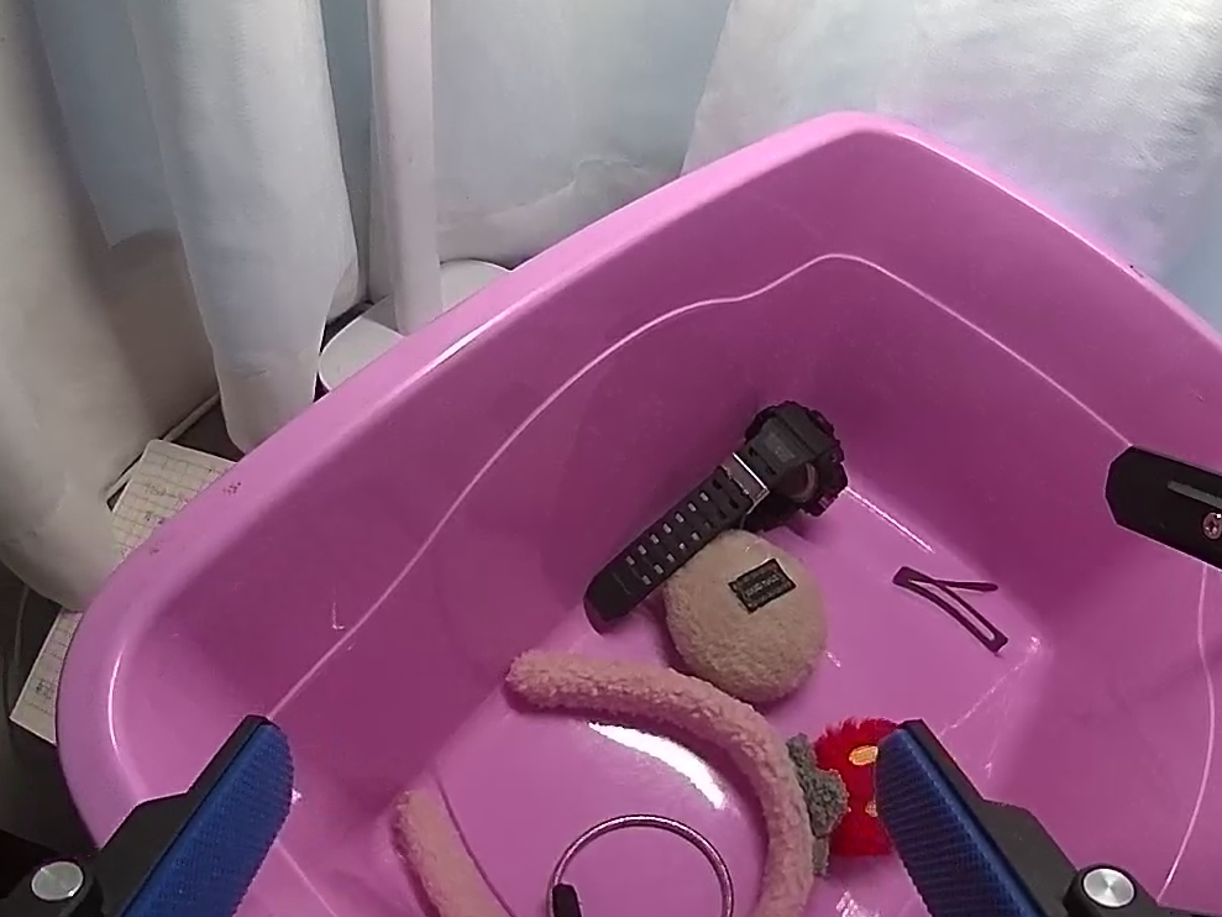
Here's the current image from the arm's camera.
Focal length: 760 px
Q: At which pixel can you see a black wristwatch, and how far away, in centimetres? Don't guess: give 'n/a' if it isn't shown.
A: <728, 506>, 31.6 centimetres
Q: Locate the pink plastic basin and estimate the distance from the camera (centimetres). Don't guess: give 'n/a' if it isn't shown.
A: <190, 629>, 14.1 centimetres
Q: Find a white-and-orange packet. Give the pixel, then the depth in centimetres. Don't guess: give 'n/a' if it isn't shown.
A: n/a
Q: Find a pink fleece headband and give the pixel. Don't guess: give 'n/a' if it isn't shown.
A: <764, 754>
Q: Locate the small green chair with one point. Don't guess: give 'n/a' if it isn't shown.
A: n/a
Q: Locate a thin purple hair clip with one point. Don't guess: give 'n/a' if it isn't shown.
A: <950, 604>
